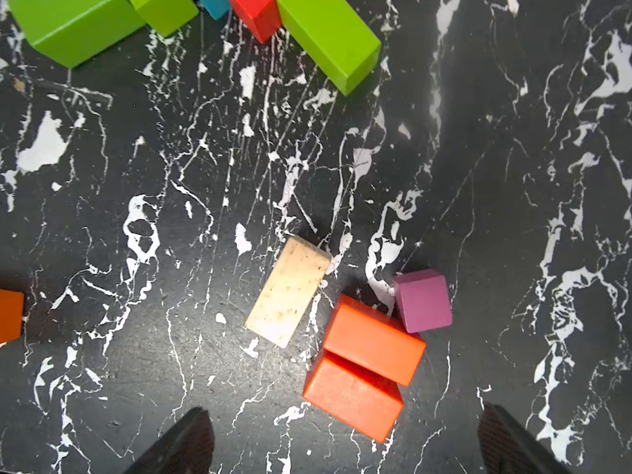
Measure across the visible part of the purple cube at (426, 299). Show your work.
True size ≈ 3.3 cm
Opposite edges: (396, 305), (448, 295)
Apparent size = √((448 − 396)² + (305 − 295)²) = 53 px
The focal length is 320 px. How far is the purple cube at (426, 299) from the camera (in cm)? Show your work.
Distance = focal length × true size / apparent size = 320 × 3.3 / 53 = 19.9 cm
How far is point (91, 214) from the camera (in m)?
0.22
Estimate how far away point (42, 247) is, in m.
0.22
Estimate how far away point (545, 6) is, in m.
0.22
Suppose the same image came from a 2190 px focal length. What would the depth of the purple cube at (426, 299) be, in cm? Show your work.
Distance = focal length × true size / apparent size = 2190 × 3.3 / 53 = 136.4 cm
